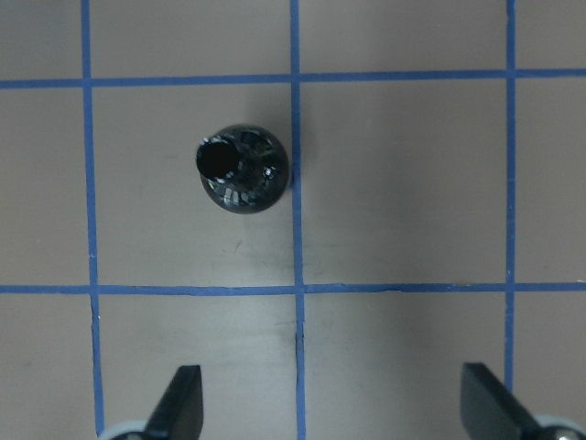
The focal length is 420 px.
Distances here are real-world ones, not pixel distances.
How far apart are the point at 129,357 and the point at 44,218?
0.628ft

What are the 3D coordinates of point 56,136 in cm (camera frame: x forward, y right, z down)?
(48.9, -27.9, -9.6)

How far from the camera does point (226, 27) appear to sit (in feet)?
1.565

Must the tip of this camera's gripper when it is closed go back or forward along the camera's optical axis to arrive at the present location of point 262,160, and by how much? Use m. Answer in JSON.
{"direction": "forward", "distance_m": 0.160}

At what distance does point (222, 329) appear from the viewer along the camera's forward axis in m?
0.495

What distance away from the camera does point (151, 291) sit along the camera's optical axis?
49.5 centimetres

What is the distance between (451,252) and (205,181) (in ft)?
0.979

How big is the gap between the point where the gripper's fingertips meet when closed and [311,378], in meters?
0.358

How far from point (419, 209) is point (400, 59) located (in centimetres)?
17.0

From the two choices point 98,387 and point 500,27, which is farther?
point 98,387

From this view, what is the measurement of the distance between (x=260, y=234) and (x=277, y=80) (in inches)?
6.92

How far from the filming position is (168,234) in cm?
49.1

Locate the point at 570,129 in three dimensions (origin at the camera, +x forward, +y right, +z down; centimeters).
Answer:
(47.2, 30.6, -10.0)

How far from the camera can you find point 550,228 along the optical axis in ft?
1.570

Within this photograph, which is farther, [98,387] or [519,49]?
[98,387]

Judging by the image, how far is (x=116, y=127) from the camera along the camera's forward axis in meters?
0.487

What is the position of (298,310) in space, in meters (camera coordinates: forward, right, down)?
(0.491, 0.002, 0.105)

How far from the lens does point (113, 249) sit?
0.494m

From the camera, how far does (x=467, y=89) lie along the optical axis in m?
0.473

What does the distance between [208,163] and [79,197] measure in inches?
12.85

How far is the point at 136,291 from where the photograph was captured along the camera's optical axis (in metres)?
0.495

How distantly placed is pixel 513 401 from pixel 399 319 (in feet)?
1.248

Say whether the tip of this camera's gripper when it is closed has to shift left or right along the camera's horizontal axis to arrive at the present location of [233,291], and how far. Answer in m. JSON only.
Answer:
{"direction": "left", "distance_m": 0.086}

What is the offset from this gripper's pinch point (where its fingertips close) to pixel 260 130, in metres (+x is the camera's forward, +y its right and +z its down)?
(0.175, -0.041, -0.129)
